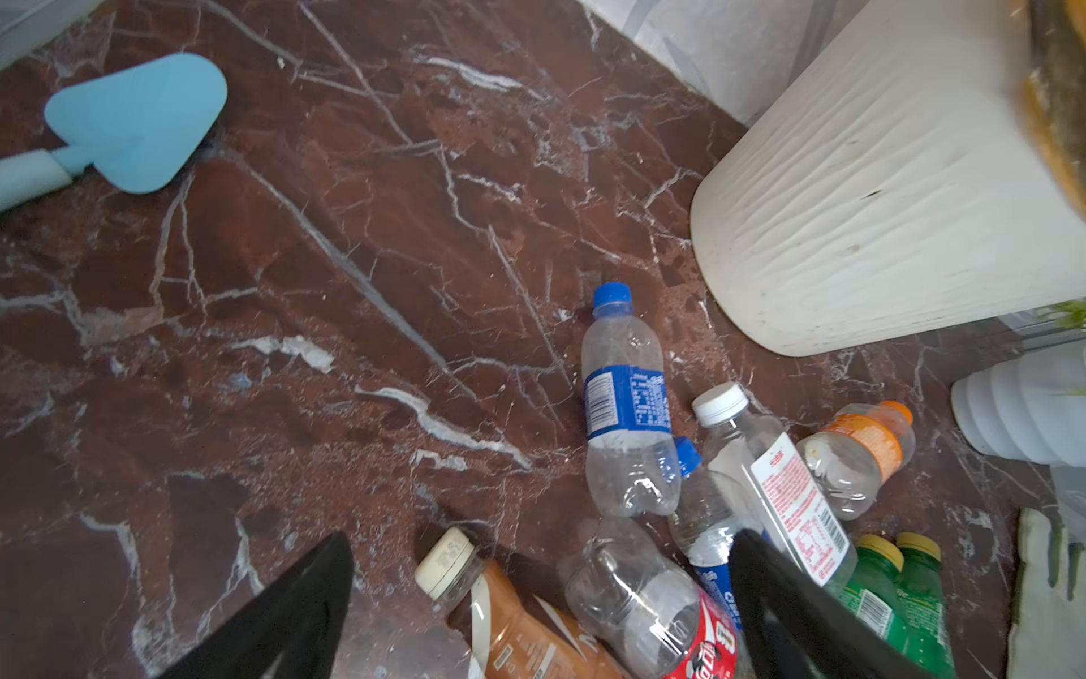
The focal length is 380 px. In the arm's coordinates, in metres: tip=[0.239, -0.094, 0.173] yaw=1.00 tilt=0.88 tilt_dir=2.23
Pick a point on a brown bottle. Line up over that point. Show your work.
Brown bottle: at (517, 628)
Where the gripper would land: (436, 515)
Error right in the picture ~ 0.039 m
Error up in the picture ~ -0.050 m
Picture right, in the arm's axes = (cos(yaw), sin(yaw)) = (cos(1.00), sin(1.00)) = (0.540, 0.841)
Picture up, in the arm's axes = (-sin(yaw), cos(yaw)) = (-0.841, 0.540)
Move = error right * picture right + error up * picture up = 0.039 * (0.540, 0.841) + (-0.050) * (-0.841, 0.540) = (0.063, 0.006) m
Target = tip + move = (0.239, -0.094) + (0.063, 0.006) = (0.302, -0.088) m
Length of the move = sqrt(0.063**2 + 0.006**2) = 0.063 m
Lined up to begin with (within 0.02 m)? 0.063 >= 0.02, so no
